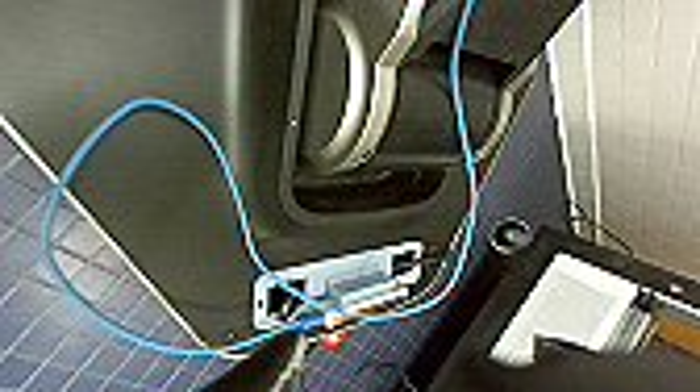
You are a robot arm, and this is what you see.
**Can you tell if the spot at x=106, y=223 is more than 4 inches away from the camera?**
Yes.

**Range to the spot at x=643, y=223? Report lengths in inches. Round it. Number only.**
61

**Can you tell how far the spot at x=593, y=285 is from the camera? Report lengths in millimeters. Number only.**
1034

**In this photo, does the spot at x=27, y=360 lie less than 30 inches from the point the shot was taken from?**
Yes.

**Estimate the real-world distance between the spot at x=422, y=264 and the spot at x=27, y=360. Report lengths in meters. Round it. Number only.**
0.56

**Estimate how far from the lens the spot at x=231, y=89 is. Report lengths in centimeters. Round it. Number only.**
26

